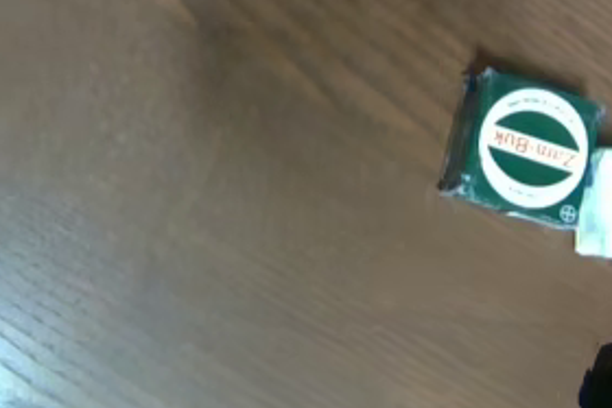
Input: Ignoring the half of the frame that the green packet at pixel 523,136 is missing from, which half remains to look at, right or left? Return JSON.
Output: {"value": "right"}
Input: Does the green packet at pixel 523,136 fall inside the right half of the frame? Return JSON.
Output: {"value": "yes"}
